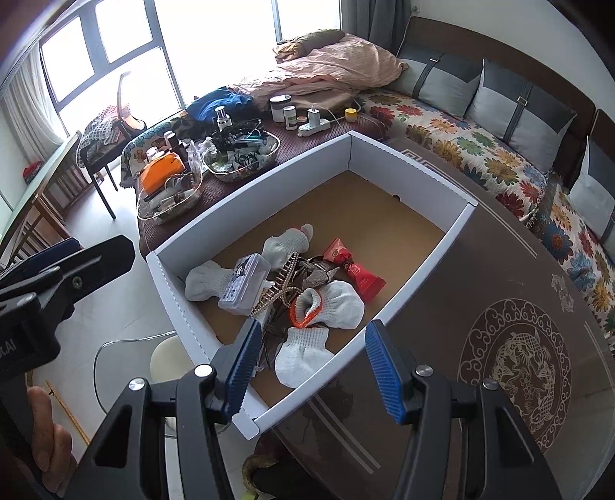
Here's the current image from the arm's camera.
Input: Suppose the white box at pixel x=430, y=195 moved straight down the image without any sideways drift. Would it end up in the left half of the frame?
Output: No.
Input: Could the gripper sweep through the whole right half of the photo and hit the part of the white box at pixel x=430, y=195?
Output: Yes.
